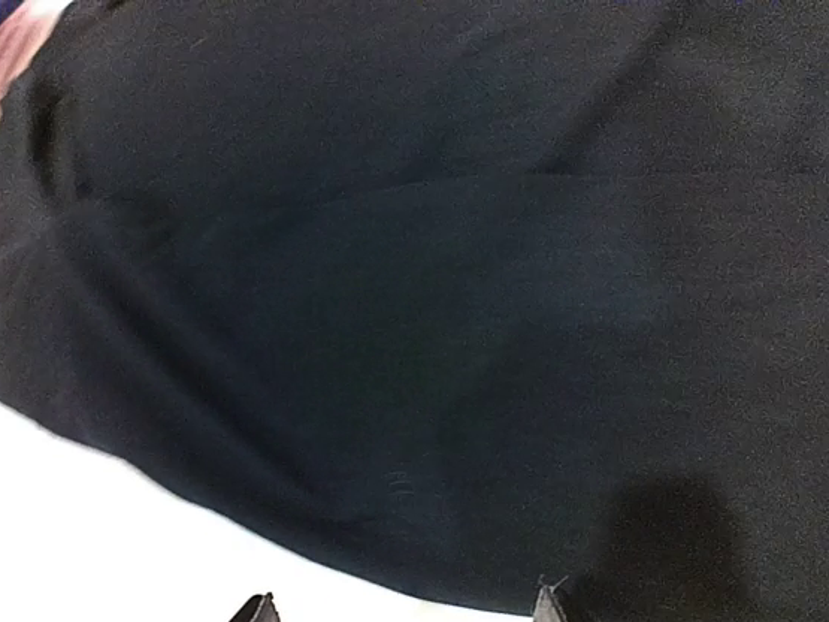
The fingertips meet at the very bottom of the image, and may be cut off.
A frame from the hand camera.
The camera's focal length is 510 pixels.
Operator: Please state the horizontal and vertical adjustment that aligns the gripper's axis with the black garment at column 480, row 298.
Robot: right by 25 mm, then up by 35 mm
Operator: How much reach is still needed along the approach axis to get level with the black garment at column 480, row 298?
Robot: roughly 95 mm
